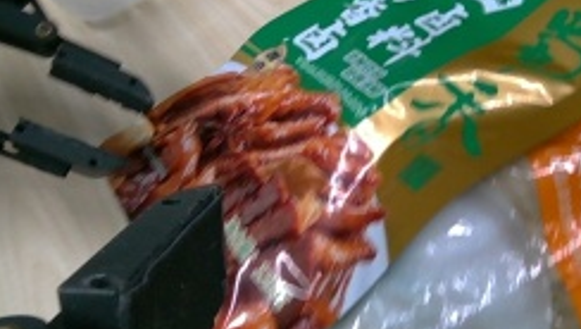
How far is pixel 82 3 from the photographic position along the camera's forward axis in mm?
292

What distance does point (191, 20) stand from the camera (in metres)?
0.30

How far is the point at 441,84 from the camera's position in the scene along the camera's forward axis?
0.662 ft

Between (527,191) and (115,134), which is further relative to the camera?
(115,134)

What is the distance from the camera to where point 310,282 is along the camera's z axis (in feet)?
0.58

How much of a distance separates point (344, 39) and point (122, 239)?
0.617 feet

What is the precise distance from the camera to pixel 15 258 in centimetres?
25.6

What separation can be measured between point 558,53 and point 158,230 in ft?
0.60

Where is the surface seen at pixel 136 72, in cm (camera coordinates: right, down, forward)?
(-8.0, -4.9, 29.2)

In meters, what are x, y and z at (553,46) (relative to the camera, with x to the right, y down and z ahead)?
(0.109, -0.049, 0.202)

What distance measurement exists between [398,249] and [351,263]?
0.02 m

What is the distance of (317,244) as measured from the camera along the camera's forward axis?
0.18 meters

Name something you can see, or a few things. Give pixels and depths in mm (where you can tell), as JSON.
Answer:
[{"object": "red packet", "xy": [267, 175], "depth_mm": 209}, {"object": "clear pouch", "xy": [453, 323]}]

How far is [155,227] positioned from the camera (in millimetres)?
82

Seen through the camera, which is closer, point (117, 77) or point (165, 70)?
point (117, 77)

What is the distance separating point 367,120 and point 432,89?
29mm

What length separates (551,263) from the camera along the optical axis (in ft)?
0.51
